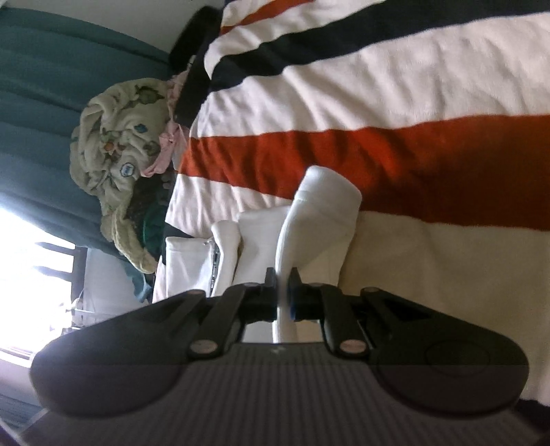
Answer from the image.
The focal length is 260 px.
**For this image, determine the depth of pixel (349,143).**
250 millimetres.

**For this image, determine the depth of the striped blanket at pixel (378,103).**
230 millimetres.

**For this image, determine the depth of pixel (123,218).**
1092 millimetres.

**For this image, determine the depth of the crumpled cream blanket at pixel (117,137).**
1025 millimetres.

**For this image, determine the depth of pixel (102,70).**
1161 millimetres.

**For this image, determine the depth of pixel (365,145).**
236 millimetres.

